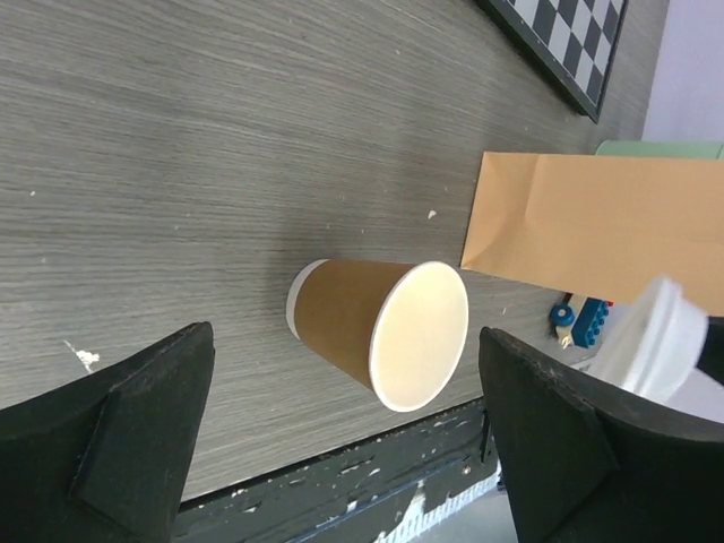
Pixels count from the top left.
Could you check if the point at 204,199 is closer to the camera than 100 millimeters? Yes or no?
No.
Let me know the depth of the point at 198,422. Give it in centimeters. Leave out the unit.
13.3
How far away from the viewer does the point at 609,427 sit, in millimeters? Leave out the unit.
75
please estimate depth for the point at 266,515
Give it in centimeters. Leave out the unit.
34.3
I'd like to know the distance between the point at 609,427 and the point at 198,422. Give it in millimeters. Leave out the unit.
103
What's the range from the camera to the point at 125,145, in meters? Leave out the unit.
0.234
